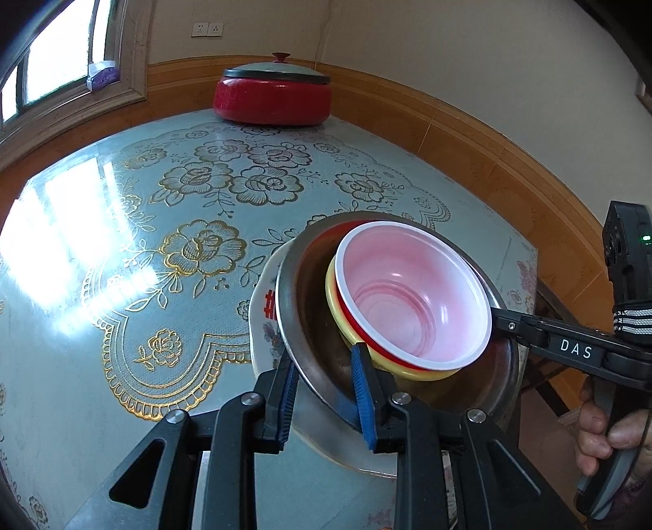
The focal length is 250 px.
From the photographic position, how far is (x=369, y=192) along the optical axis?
385 mm

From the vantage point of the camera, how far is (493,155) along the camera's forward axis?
2.939 ft

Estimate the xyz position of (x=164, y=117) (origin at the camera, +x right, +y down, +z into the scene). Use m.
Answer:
(-0.818, -0.853, 0.872)

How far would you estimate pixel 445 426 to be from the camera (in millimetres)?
67

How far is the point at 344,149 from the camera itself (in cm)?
49.5

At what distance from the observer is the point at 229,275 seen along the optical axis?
0.735 ft

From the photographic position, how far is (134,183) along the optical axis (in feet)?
0.94

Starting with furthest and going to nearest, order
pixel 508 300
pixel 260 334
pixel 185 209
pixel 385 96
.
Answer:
pixel 385 96, pixel 508 300, pixel 185 209, pixel 260 334

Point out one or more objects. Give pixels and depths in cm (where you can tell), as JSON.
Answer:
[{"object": "red bowl", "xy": [349, 316], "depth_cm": 12.9}, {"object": "yellow bowl", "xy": [333, 293], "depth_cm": 14.1}, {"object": "red electric pot", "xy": [273, 101], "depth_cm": 45.8}, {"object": "white floral plate", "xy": [261, 327], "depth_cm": 13.9}, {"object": "table", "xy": [163, 245], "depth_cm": 22.8}, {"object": "steel bowl", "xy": [309, 327]}]

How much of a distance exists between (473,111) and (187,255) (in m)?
1.35

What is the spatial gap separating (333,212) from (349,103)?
1440mm

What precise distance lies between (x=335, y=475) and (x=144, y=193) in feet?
1.31

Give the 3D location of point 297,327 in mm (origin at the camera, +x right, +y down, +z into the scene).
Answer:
(-13, 21, 119)

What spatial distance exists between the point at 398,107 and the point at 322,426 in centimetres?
151.6

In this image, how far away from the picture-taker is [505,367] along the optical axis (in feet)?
0.45

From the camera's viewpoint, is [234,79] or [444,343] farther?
[234,79]

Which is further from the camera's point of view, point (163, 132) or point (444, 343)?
point (163, 132)

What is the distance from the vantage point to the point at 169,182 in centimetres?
30.0
